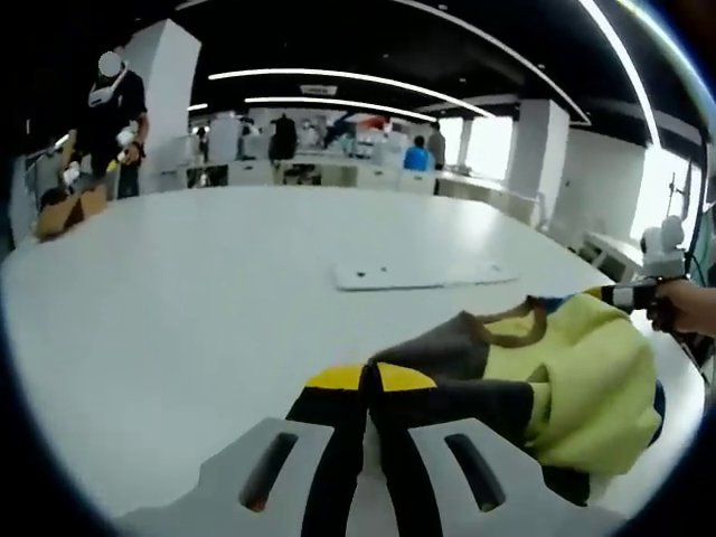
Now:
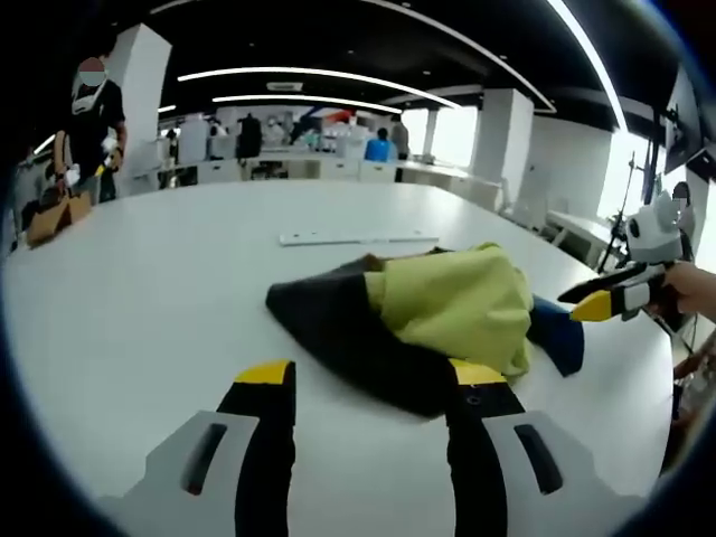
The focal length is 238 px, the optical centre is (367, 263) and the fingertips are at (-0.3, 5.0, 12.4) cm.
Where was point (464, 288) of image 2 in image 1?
[615, 390]
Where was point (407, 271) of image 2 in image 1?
[571, 380]
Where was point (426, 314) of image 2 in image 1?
[579, 429]
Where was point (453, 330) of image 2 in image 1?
[603, 446]
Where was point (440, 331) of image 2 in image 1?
[591, 450]
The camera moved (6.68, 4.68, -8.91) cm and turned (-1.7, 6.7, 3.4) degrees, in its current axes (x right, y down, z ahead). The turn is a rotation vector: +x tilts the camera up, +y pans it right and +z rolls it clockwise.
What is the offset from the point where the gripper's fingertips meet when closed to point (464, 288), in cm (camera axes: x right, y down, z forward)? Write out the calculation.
Match in image 1: (615, 390)
Lens distortion: too large to triangulate
Depth by eye ≈ 16.7 cm
Right of the camera ≈ 7.3 cm
Down from the camera ≈ 1.9 cm
From the fingertips = (right, down, depth) - fingertips = (7.3, 1.9, 16.7) - (-0.3, 5.0, 12.4) = (7.6, -3.1, 4.3) cm
Would closing now pinch that exact spot? no
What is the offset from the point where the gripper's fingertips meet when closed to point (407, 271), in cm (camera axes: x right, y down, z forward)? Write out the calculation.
Match in image 1: (571, 380)
Lens distortion: too large to triangulate
Depth by eye ≈ 17.6 cm
Right of the camera = (x - centre x) × depth / focal length = (407 - 367) × 17.6 / 238 = 3.0 cm
Down from the camera = (y - centre y) × depth / focal length = (271 - 263) × 17.6 / 238 = 0.6 cm
From the fingertips = (right, down, depth) - fingertips = (3.0, 0.6, 17.6) - (-0.3, 5.0, 12.4) = (3.3, -4.4, 5.2) cm
Would closing now pinch that exact spot? no
